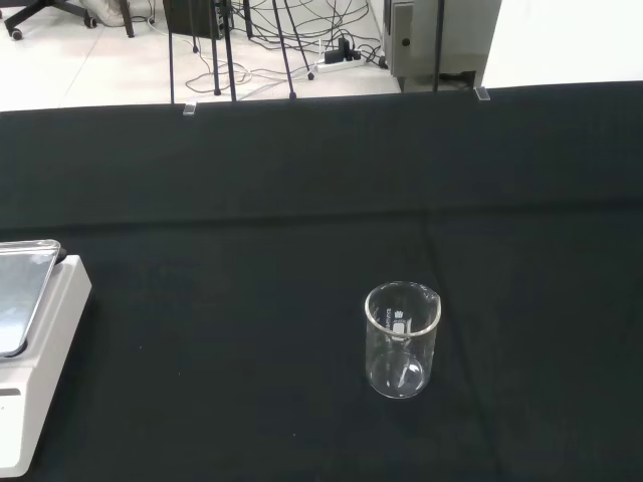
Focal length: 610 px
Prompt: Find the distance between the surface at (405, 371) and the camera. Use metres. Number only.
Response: 0.564

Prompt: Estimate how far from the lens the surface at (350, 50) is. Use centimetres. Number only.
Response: 268.4

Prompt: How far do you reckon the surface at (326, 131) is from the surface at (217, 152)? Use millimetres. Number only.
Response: 174

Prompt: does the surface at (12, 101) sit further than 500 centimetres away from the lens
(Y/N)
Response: N

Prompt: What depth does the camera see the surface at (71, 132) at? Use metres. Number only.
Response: 0.954

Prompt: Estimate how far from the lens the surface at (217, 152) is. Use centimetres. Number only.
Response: 91.5

